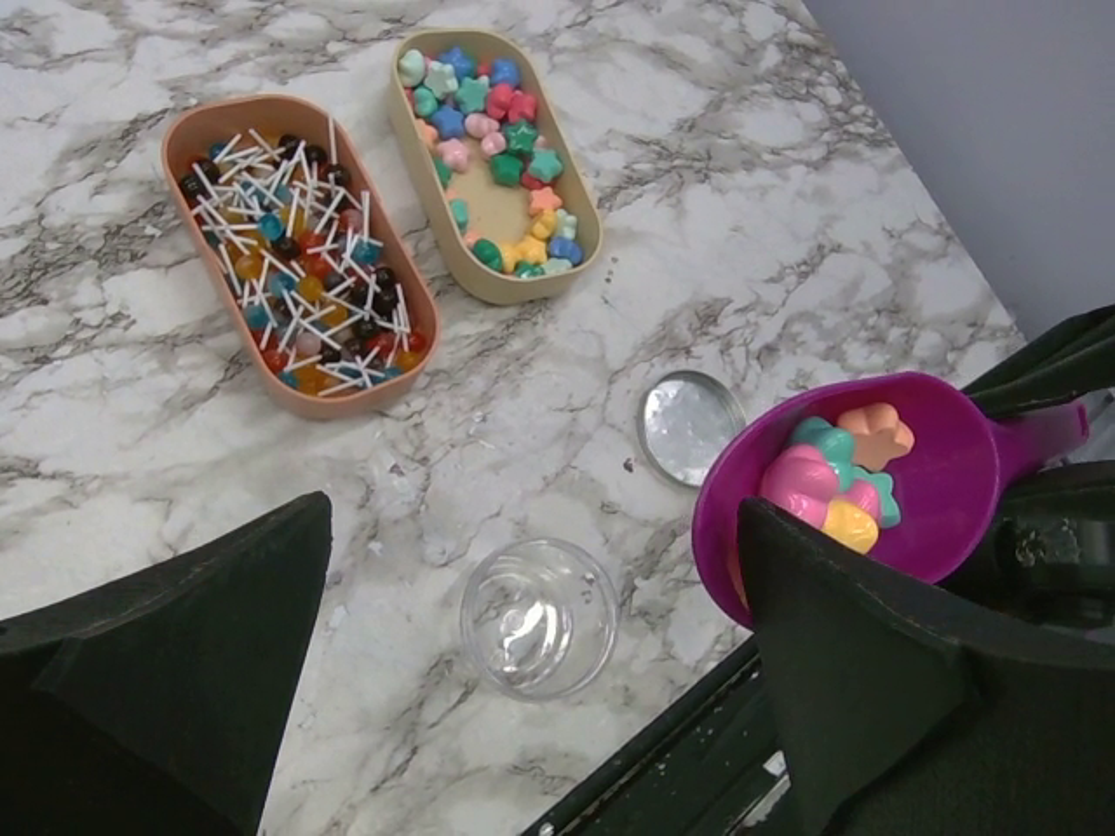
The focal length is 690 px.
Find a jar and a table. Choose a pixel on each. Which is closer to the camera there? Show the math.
Jar: at (539, 617), depth ≈ 40.9 cm
Table: at (786, 227), depth ≈ 58.1 cm
Compare the depths: 40.9 < 58.1
Answer: jar
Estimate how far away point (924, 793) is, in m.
0.073
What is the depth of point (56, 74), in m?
0.397
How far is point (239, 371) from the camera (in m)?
0.386
